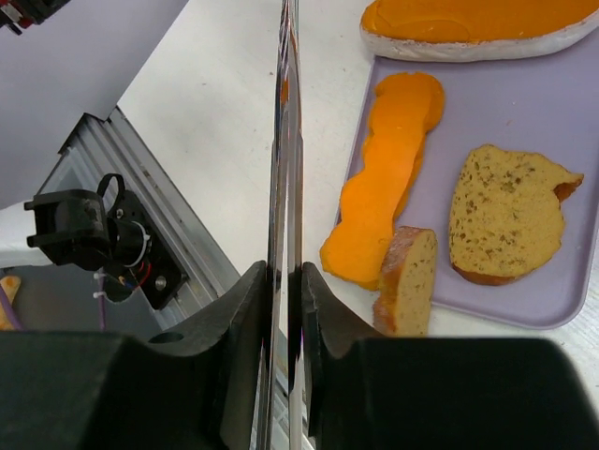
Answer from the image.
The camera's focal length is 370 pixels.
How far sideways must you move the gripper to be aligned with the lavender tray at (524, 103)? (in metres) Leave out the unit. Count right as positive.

0.211

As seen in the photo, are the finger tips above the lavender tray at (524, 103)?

no

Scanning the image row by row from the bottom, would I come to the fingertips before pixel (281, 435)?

no

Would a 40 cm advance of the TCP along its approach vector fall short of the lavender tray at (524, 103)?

no

